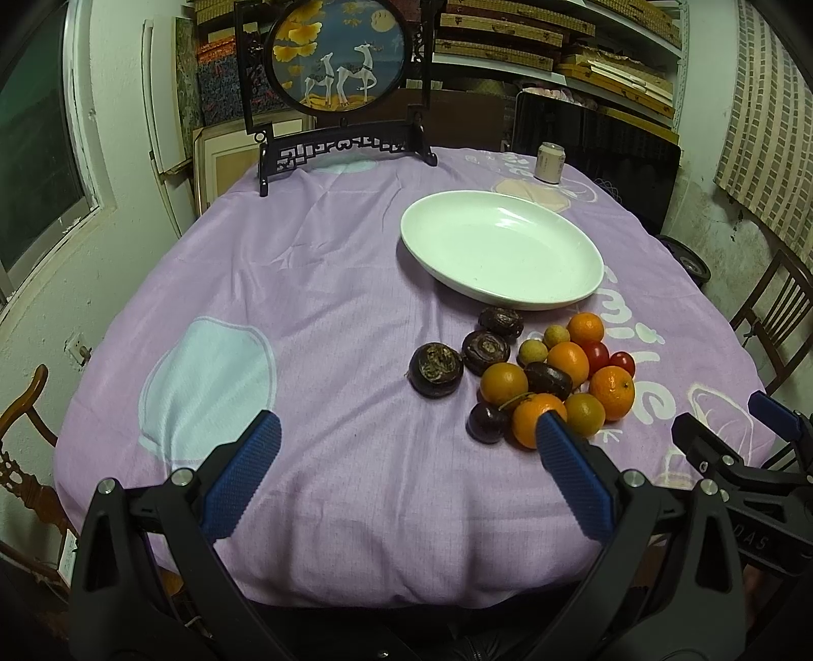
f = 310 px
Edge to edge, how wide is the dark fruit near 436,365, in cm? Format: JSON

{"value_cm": 4.0}

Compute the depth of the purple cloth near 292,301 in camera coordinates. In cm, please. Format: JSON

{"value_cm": 30.2}

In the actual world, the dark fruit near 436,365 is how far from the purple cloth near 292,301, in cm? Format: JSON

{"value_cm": 16.5}

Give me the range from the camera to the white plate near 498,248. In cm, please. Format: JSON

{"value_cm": 37.9}

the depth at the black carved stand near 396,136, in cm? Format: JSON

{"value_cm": 63.3}

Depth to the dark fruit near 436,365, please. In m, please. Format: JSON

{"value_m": 0.228}

